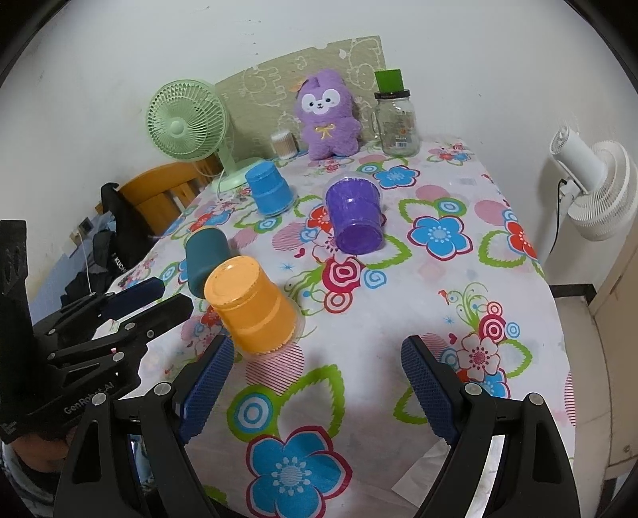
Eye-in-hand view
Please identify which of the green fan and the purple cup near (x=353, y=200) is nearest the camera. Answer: the purple cup
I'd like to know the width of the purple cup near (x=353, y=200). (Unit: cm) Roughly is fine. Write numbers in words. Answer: six centimetres
